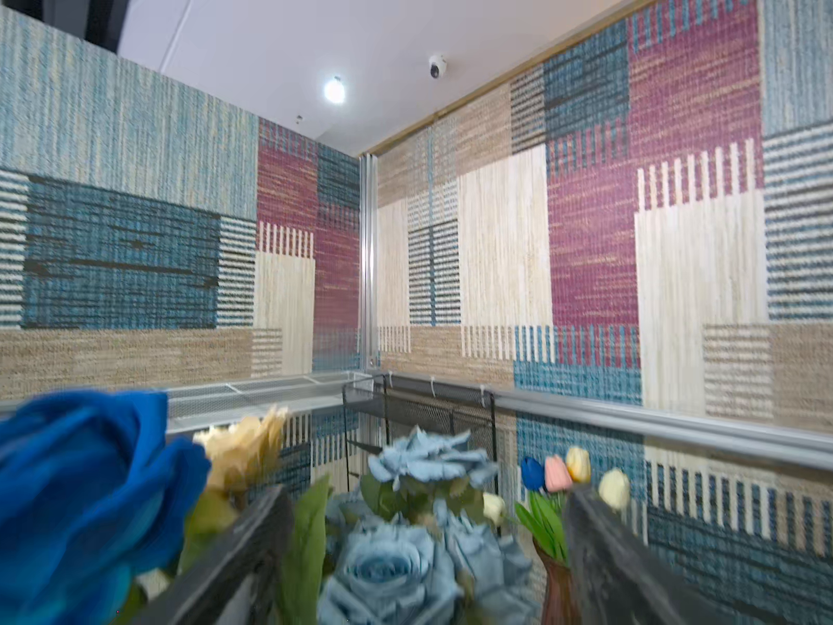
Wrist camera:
Prompt: In your own frame, how far and which ways do you need to move to touch the deep-blue rose located at (66,493)? Reply in plain English.
Response: About 91 mm to the left, 8 mm up and 0 mm back.

